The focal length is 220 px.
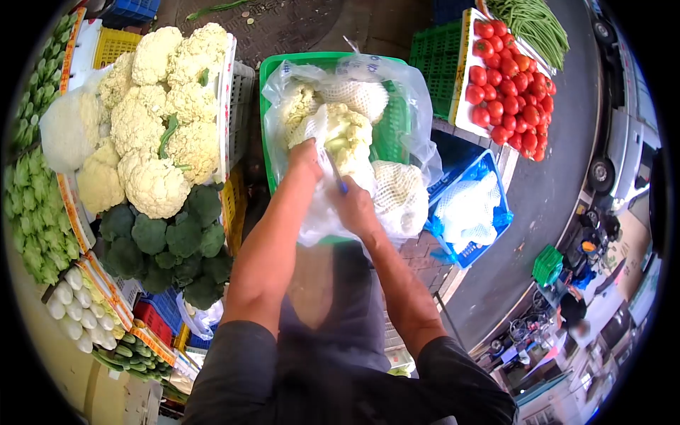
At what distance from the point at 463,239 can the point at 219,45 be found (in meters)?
1.22

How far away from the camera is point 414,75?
43.1cm

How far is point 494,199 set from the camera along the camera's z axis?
83.5 cm

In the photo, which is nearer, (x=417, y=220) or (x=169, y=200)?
(x=169, y=200)

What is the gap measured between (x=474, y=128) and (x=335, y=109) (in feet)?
1.54

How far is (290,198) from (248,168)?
61.3 centimetres

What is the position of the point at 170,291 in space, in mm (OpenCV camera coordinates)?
(-1071, 567, 1024)

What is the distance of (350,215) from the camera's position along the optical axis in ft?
1.34

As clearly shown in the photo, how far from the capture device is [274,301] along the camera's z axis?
29.6 centimetres

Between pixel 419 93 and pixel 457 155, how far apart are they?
21.30 inches

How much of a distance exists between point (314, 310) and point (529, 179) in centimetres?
216.8

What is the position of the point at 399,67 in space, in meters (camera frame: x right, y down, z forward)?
(0.154, -0.326, 0.424)

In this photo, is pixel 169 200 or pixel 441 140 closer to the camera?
pixel 169 200

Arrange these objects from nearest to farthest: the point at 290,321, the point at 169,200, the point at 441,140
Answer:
the point at 169,200 < the point at 290,321 < the point at 441,140

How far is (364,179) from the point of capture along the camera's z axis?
1.958 ft

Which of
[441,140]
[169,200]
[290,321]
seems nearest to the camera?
[169,200]

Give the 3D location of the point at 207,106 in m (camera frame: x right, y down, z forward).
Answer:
(-0.318, -0.245, 0.432)

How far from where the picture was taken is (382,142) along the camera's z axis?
0.74 meters

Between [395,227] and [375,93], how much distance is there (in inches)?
14.97

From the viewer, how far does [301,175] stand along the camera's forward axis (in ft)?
1.30

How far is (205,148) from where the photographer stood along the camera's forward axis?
1.578ft

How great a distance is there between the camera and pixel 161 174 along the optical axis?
364 millimetres

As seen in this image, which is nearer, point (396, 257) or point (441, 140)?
point (396, 257)
